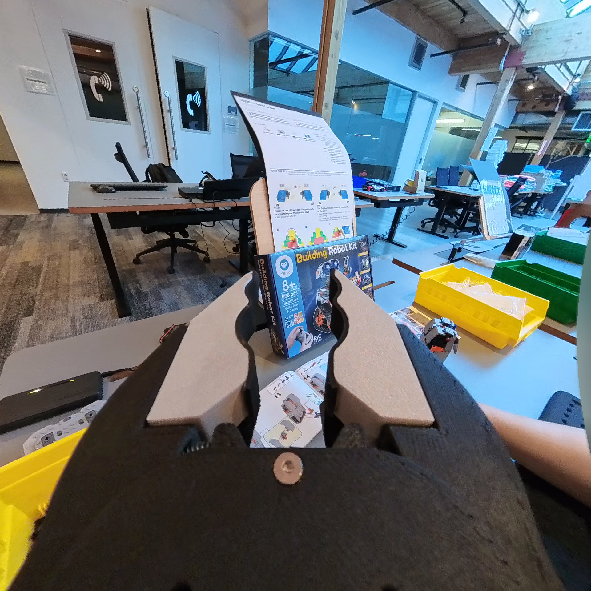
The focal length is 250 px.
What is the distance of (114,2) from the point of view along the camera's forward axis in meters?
2.879

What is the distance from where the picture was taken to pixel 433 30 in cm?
486.3

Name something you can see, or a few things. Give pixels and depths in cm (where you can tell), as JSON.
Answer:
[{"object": "green bin", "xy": [540, 281]}, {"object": "small built model", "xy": [440, 334], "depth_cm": 50.4}, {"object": "forearm", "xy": [537, 444], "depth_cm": 35.9}, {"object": "wooden stand", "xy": [260, 217], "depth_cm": 54.9}, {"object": "upright blue kit box", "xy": [315, 297], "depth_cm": 55.8}]

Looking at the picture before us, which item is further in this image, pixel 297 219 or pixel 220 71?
pixel 220 71

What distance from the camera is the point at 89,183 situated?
5.637 ft

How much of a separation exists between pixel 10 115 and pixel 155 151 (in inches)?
57.38

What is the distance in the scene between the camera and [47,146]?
3090mm

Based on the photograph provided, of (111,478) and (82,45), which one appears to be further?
(82,45)

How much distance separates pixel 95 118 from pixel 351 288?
15.313ft

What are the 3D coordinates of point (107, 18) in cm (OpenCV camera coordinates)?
(-220.0, -324.2, 290.3)

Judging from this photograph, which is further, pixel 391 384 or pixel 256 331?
pixel 256 331

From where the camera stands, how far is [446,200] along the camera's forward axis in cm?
415.8

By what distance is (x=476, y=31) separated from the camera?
494.8cm

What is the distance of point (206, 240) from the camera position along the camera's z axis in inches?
123.02

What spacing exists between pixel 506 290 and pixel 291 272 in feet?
2.322

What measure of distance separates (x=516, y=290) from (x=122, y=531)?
0.996m

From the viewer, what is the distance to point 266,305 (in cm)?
52.8

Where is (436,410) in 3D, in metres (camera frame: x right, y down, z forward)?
(0.037, 0.030, 0.064)
